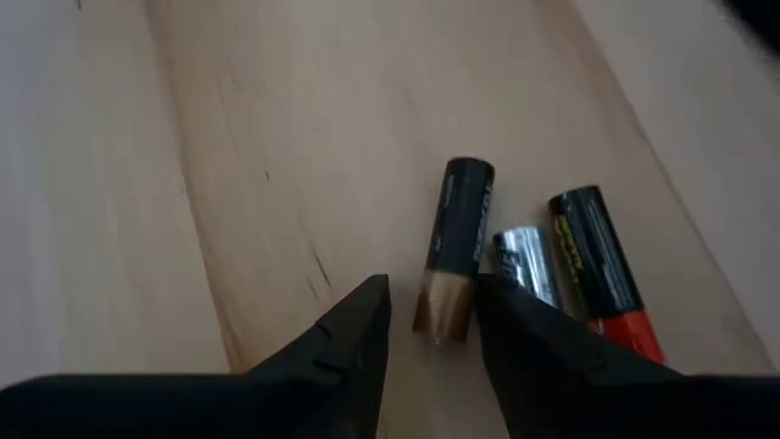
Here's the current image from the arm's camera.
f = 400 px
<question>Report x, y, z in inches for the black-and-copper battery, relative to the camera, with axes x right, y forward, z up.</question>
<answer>(0.6, 3.9, -0.4)</answer>
